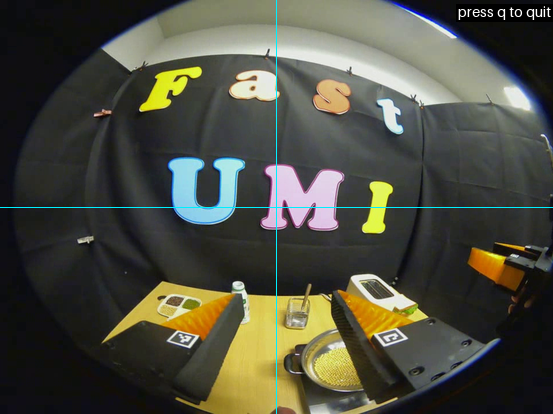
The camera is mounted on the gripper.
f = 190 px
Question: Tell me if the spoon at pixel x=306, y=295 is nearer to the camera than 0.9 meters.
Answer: Yes.

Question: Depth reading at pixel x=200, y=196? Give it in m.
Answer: 0.729

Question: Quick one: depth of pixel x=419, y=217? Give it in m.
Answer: 0.871

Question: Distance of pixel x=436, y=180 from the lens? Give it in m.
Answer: 0.794

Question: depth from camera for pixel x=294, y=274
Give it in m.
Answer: 0.816

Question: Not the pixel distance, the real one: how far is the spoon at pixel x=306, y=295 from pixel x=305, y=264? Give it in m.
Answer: 0.273

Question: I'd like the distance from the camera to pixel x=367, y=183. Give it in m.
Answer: 0.824

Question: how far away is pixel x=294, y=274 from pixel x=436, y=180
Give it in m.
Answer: 1.049

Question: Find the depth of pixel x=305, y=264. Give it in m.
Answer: 0.816

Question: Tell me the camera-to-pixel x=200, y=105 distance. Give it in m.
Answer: 0.689

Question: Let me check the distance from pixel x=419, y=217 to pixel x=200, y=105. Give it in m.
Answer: 1.377

